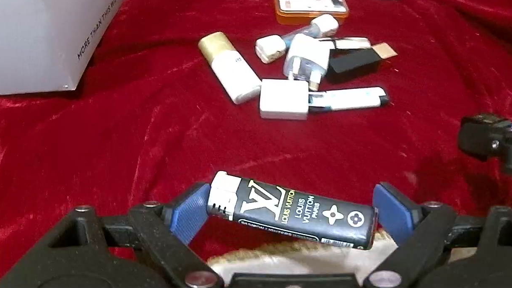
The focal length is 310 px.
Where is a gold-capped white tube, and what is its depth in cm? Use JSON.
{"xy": [230, 67], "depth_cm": 28.2}
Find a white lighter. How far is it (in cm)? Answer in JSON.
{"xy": [351, 99], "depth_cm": 28.6}
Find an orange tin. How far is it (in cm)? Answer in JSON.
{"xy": [311, 2], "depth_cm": 35.1}
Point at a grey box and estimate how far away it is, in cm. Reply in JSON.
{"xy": [41, 17], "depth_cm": 17.7}
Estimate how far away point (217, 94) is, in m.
0.279
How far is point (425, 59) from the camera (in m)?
0.345
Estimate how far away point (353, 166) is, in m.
0.245
